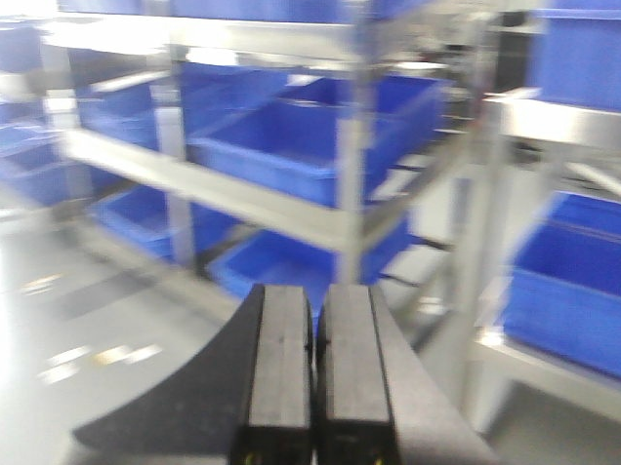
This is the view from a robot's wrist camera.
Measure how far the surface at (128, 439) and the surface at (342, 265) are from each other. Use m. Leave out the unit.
1.130
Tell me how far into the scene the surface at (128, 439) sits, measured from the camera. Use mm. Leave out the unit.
61
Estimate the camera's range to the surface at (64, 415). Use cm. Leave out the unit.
137.7
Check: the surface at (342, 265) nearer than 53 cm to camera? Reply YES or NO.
NO
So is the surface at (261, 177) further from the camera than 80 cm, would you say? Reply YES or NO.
YES
